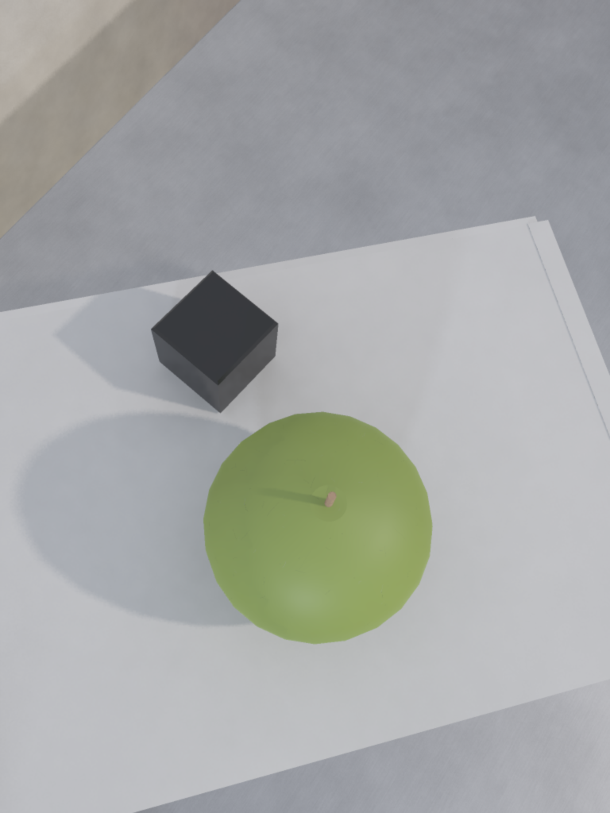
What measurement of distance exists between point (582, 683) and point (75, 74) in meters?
0.72

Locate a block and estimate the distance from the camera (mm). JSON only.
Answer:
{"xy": [215, 340], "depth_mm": 292}

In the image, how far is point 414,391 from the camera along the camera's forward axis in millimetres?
329

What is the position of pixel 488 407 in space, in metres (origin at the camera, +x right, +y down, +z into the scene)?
(0.078, 0.001, 0.329)

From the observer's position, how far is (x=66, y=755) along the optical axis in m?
0.27

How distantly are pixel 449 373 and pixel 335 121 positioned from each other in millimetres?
316

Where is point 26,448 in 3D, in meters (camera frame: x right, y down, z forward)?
(-0.111, 0.017, 0.308)

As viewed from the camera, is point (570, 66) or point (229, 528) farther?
point (570, 66)

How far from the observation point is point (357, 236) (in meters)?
0.54

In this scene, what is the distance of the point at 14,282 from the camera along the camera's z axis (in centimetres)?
51.2

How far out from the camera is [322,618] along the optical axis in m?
0.24

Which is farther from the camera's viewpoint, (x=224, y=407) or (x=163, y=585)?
(x=224, y=407)

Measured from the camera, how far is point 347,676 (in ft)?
0.95

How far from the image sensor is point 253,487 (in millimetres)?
241

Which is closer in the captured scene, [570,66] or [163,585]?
[163,585]

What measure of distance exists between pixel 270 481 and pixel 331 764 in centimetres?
26.0

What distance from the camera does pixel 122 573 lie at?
295 millimetres

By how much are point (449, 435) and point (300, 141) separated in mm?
326
